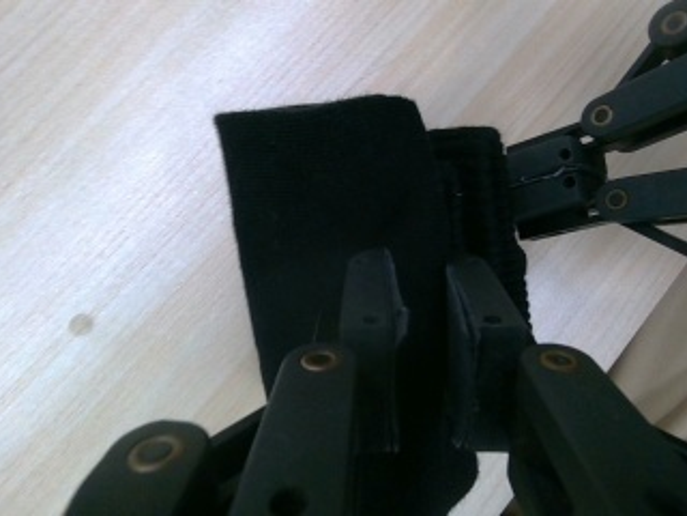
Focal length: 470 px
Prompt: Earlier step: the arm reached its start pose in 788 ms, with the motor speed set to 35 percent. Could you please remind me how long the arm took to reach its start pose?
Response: 788 ms

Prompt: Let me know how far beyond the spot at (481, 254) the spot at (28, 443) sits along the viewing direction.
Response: about 38 mm

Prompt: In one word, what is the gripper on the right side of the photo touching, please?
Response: Sock

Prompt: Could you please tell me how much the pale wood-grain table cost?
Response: I'm afraid the photo can't tell me what the table cost.

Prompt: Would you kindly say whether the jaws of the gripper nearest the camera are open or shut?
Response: The jaws are open, with a gap between them.

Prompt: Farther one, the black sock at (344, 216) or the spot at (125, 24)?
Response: the spot at (125, 24)

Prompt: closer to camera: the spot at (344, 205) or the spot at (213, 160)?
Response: the spot at (344, 205)

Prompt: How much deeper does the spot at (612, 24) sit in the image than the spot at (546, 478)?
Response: about 105 mm

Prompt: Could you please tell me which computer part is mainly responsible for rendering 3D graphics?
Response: The graphics processor (GPU)

